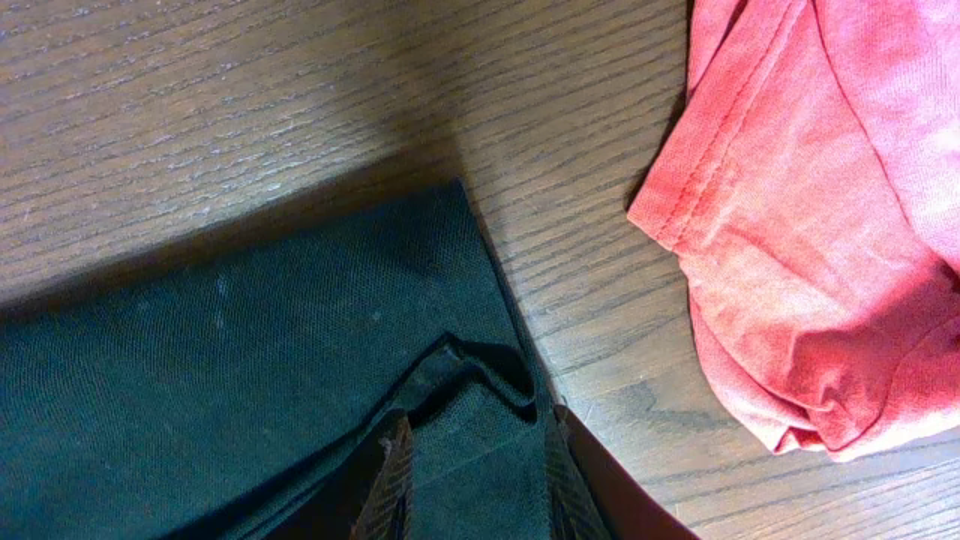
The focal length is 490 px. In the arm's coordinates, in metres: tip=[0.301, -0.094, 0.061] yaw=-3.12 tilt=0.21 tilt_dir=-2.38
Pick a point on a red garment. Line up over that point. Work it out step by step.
Red garment: at (798, 200)
Going straight down, the gripper lands at: (443, 312)
Gap right in the image ≈ 0.121 m
Gap up in the image ≈ 0.036 m
Image right, in the arm's axes = (cos(yaw), sin(yaw)) = (cos(-3.12), sin(-3.12)) = (-1.000, -0.022)
Image up, in the arm's axes = (-sin(yaw), cos(yaw)) = (0.022, -1.000)
Move = gap right × image right + gap up × image up = 0.121 × (-1.000, -0.022) + 0.036 × (0.022, -1.000) = (-0.120, -0.039) m
Goal = tip + move = (0.301, -0.094) + (-0.120, -0.039) = (0.181, -0.133) m
Length of the move = √((-0.120)² + (-0.039)²) = 0.126 m
Lined up before the move (within 0.02 m)? 0.126 ≥ 0.02, so no
